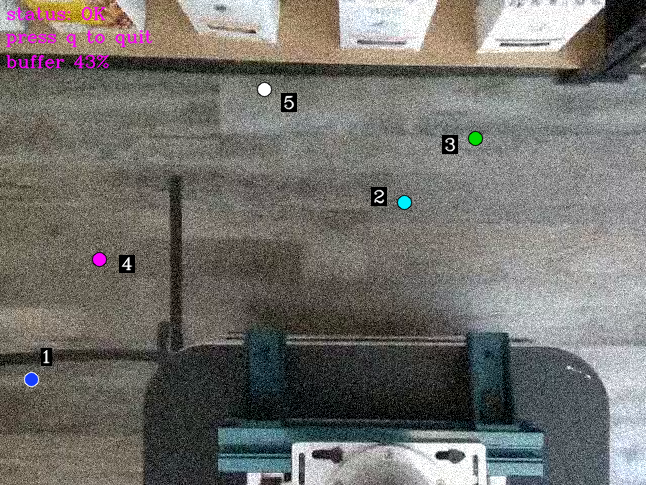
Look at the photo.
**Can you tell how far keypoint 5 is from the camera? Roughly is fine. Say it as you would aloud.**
one thousand two millimetres

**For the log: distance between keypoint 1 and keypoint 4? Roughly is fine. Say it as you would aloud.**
two hundred twenty millimetres

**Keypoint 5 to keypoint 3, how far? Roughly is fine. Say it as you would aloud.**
three hundred fifty-eight millimetres

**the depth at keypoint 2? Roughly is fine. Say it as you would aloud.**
nine hundred ninety-eight millimetres

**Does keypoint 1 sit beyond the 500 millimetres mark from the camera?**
yes

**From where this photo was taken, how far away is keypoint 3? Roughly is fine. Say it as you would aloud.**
one thousand five millimetres

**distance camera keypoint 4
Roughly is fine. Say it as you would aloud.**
nine hundred eighty-eight millimetres

